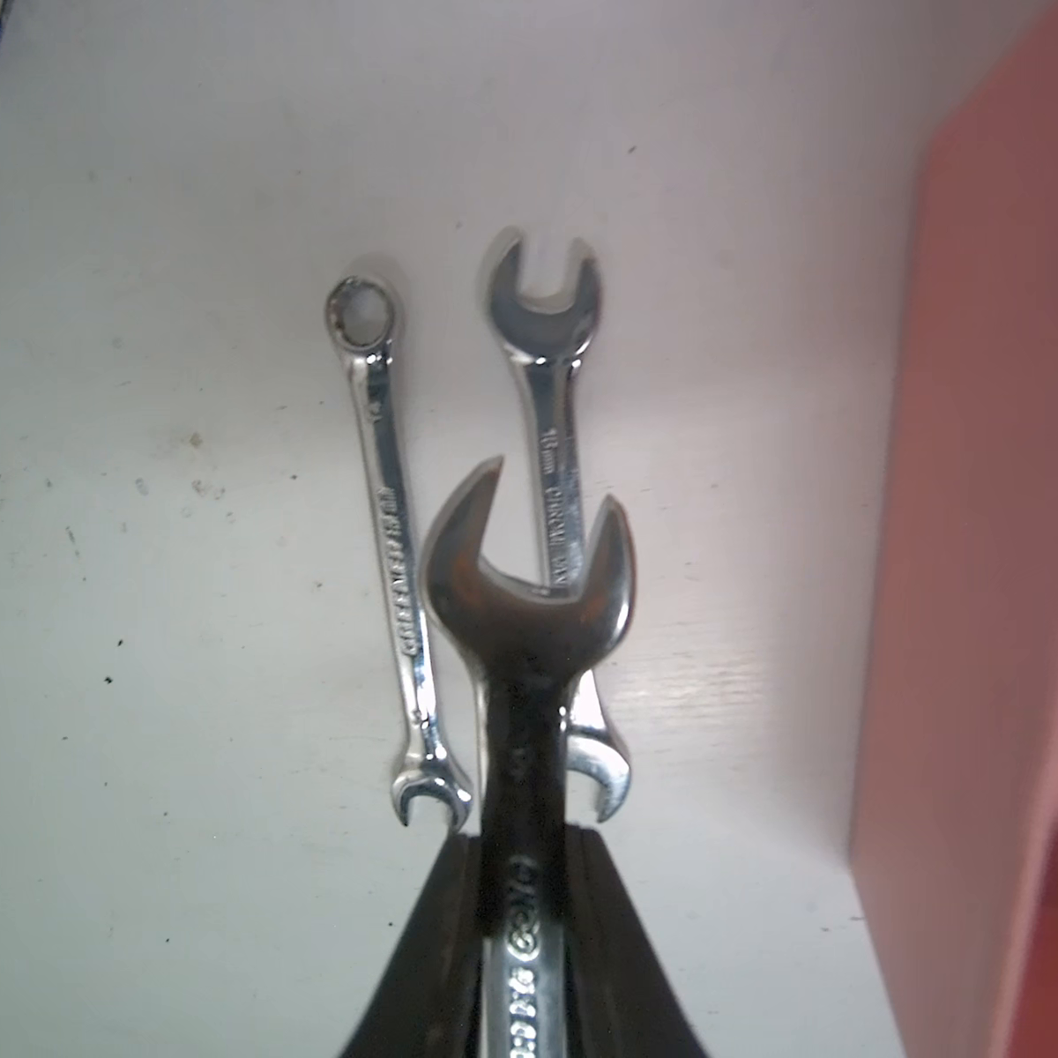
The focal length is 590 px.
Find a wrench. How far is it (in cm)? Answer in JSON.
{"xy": [428, 773], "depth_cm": 21.2}
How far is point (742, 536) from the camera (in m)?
0.17
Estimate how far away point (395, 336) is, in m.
0.18
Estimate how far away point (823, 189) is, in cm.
15.2
